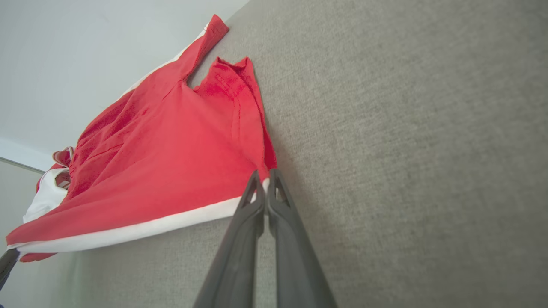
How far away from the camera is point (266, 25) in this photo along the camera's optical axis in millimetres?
202

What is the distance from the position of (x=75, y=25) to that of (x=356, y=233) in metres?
0.755

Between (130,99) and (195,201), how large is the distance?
252 mm

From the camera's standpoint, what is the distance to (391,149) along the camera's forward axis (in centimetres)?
9.1

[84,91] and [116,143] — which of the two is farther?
[84,91]

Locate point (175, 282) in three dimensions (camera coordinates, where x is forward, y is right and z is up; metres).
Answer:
(0.140, -0.067, -0.077)

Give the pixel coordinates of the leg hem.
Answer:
(265, 182)

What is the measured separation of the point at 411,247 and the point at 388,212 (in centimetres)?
1.5

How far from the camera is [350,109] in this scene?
109mm

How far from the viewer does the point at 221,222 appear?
137 millimetres

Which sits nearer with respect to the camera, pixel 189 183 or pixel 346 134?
pixel 346 134

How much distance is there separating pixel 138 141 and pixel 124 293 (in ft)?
0.515

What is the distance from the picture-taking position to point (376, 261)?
80 mm

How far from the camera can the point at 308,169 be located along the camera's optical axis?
111 mm

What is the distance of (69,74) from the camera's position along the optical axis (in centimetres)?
58.8

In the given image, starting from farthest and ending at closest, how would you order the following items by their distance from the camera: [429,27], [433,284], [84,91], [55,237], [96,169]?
[84,91]
[96,169]
[55,237]
[429,27]
[433,284]

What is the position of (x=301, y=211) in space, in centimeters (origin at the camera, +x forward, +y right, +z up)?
(10.5, 1.3, -2.1)

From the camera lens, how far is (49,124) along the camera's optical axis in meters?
0.761
